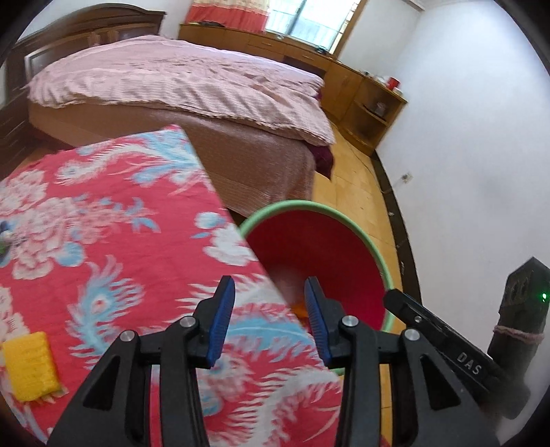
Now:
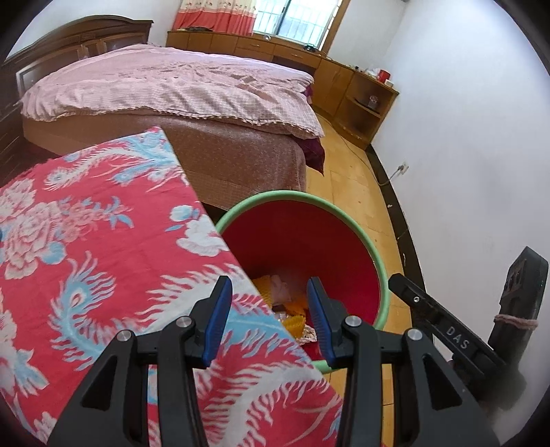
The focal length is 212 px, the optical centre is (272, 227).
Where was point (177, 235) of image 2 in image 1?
[204, 243]
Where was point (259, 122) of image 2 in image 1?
[273, 125]
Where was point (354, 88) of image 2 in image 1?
[362, 93]
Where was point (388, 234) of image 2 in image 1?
[388, 241]
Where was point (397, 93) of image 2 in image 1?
[405, 102]
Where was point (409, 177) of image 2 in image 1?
[413, 187]
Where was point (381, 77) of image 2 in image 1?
[390, 84]
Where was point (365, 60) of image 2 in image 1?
[376, 66]
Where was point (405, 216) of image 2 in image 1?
[405, 225]
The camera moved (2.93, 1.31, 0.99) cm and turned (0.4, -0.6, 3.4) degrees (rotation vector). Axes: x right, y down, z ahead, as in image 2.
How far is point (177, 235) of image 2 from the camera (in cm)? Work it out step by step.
Match in image 1: (204, 243)
Lens distortion: too large to triangulate
Depth ≈ 19.2 cm
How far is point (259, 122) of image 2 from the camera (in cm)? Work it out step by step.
Match in image 1: (273, 125)
Lens distortion: too large to triangulate
Depth ≈ 58.4 cm
